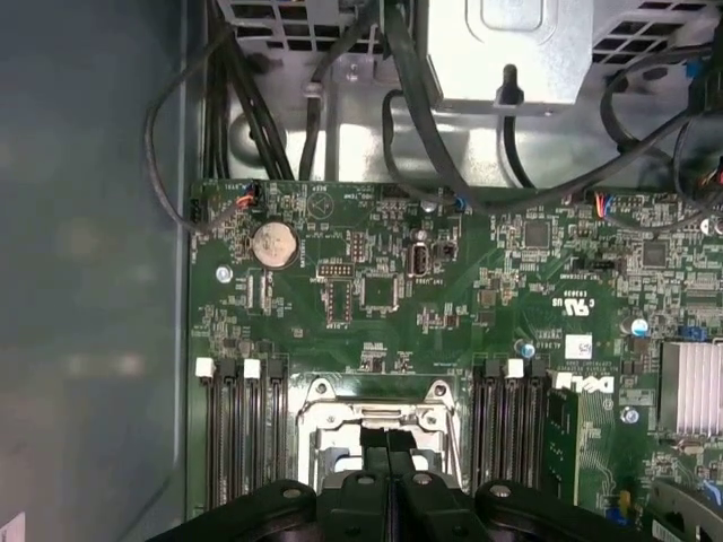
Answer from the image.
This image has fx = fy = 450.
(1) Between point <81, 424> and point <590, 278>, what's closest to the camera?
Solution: point <81, 424>
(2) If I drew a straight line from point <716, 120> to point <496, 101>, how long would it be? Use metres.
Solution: approximately 0.174 metres
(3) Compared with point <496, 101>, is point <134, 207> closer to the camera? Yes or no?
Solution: no
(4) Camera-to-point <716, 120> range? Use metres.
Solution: approximately 0.225 metres
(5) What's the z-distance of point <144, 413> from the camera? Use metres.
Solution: approximately 0.172 metres
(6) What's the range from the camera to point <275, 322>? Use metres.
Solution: approximately 0.210 metres
